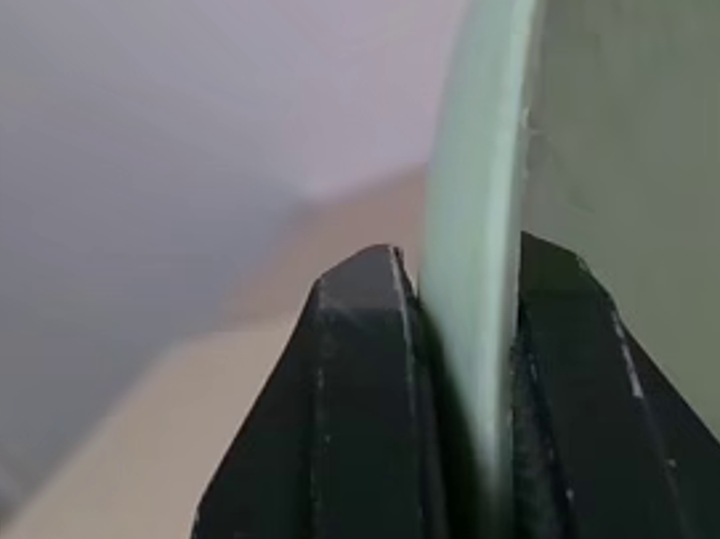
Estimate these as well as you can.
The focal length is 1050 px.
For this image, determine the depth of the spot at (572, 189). Somewhere near 12.5 cm.
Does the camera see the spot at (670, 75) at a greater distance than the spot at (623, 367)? Yes.
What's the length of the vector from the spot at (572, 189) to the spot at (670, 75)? Roughly 3.2 cm.
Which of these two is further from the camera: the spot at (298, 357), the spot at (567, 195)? The spot at (567, 195) is further away.
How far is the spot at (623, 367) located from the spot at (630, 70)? I get 7.7 cm.
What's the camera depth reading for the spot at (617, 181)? 13.3 cm from the camera.
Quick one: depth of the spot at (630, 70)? The camera is 13.7 cm from the spot at (630, 70).
